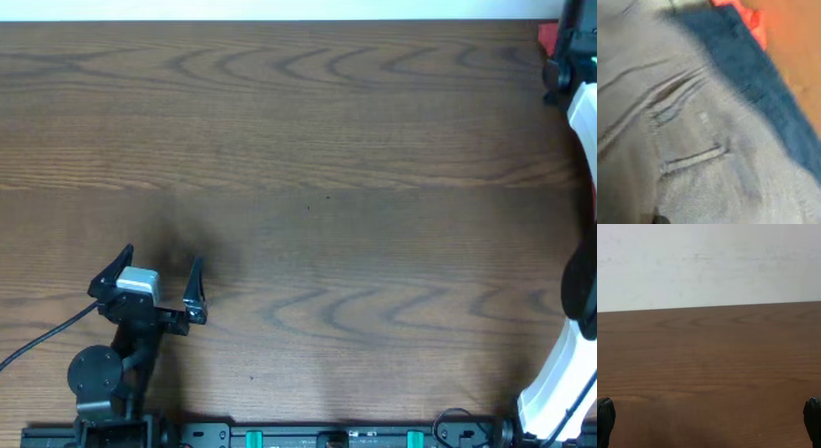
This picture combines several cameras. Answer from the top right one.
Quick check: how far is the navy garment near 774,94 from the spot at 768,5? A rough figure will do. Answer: 0.14m
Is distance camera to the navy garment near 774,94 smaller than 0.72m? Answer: yes
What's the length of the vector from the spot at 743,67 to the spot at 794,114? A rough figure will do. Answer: 0.07m
